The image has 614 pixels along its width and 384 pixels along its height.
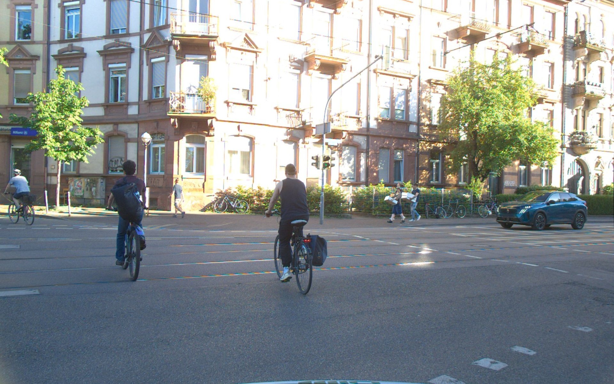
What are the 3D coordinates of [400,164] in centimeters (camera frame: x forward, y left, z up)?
(3288, -562, 148)

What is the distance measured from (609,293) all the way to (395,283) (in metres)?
3.33

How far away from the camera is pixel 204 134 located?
86.5 ft

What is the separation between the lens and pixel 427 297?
726 cm

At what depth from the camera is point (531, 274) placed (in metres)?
9.68

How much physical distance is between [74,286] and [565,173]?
40648 millimetres

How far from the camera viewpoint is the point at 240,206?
84.7 ft

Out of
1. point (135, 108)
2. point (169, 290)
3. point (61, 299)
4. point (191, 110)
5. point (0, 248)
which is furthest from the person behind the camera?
point (135, 108)

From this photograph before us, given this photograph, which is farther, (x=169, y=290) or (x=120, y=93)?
(x=120, y=93)

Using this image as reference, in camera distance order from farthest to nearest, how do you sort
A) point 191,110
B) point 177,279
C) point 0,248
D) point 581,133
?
point 581,133
point 191,110
point 0,248
point 177,279

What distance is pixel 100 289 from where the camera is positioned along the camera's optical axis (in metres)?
6.99

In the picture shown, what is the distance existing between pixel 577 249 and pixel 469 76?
18.2 metres

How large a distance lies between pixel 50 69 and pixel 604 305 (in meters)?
31.0

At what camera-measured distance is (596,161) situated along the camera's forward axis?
43565mm

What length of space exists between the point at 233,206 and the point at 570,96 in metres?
29.5

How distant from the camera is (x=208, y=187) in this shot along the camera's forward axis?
26159 millimetres

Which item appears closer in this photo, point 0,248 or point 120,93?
point 0,248

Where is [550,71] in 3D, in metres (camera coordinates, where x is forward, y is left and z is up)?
(40.11, -18.53, 8.69)

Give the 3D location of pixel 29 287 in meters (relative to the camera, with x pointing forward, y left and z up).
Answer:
(7.26, 3.97, -1.31)

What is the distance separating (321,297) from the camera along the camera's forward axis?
273 inches

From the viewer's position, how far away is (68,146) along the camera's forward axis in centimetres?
2422

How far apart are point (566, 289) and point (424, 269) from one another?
2.37 metres

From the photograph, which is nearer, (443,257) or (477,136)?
(443,257)
